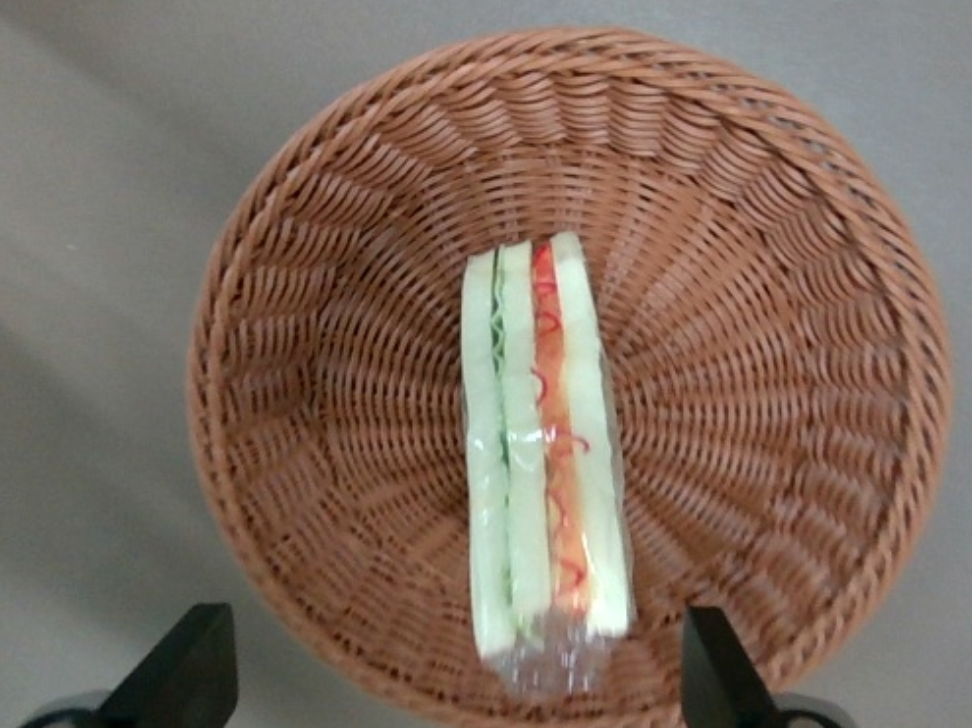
Question: Taking the sandwich as reference, does the basket seen at (x=772, y=346) lie to the right or left of it in the picture?
Answer: Right.

Question: Would the fingertips undershoot the level of the basket seen at (x=772, y=346) were the gripper moved 9 cm forward along its axis? Yes or no?
Answer: Yes.

